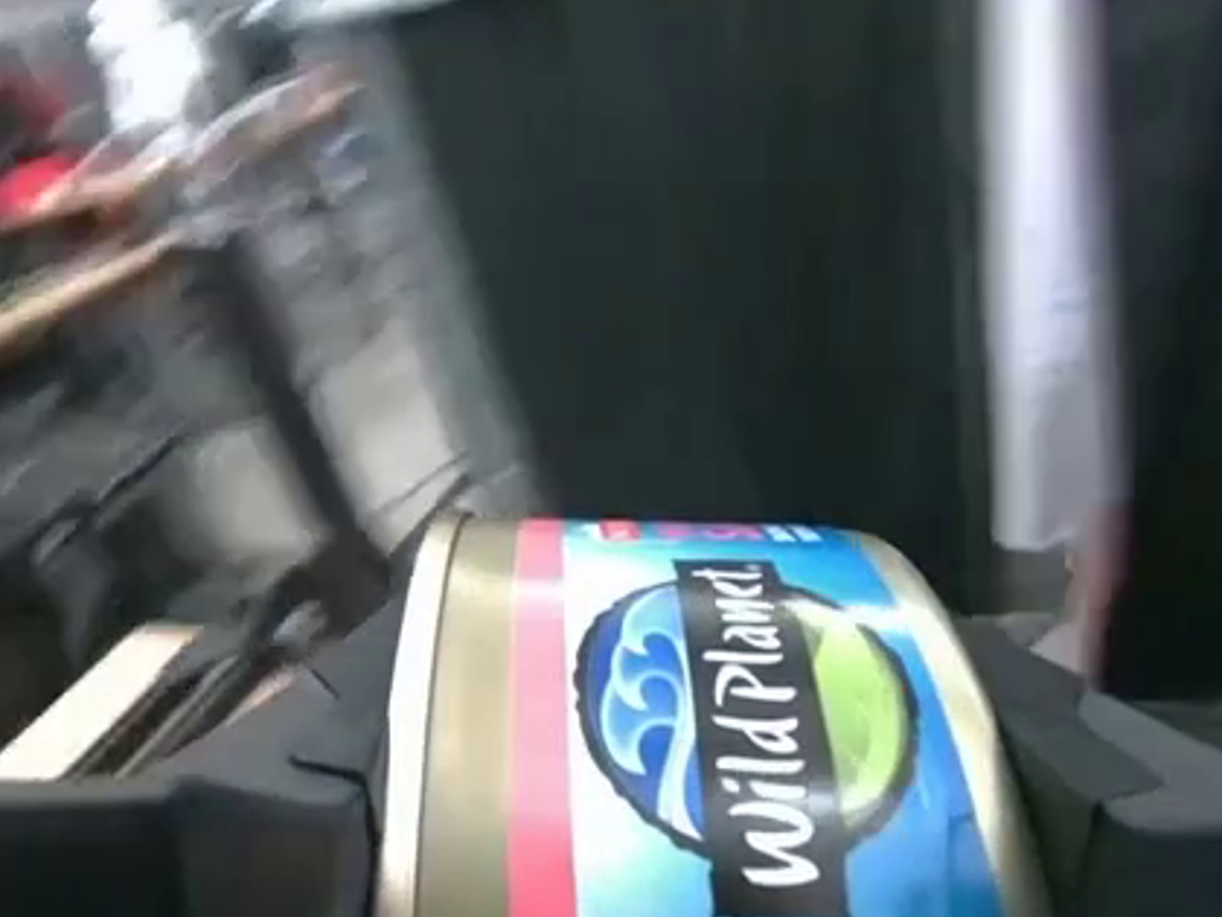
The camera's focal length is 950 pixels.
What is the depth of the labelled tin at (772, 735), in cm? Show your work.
Real size ≈ 4.4 cm
Endpoints: (391, 735), (993, 735)
Apparent size = 993 − 391 = 602 px
Distance from the camera = focal length × real size ÷ apparent size = 950 × 4.4 ÷ 602 = 6.9 cm
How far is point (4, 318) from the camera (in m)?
2.907
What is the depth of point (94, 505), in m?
2.084
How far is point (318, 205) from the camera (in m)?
4.389
